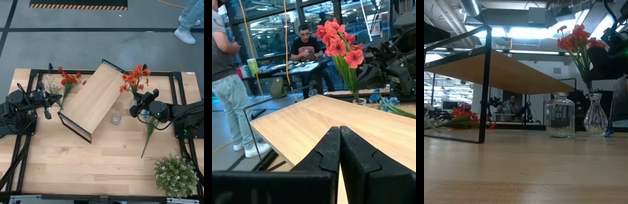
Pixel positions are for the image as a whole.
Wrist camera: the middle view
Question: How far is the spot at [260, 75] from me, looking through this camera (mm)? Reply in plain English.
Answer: The depth of the spot at [260, 75] is 2282 mm.

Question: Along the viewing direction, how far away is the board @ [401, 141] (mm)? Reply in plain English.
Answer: The board @ [401, 141] lies at roughly 246 mm from the camera.

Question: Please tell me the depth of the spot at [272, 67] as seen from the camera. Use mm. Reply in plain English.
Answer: From the lens, the spot at [272, 67] is about 2460 mm away.

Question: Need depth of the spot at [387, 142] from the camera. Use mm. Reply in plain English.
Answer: The depth of the spot at [387, 142] is 249 mm.

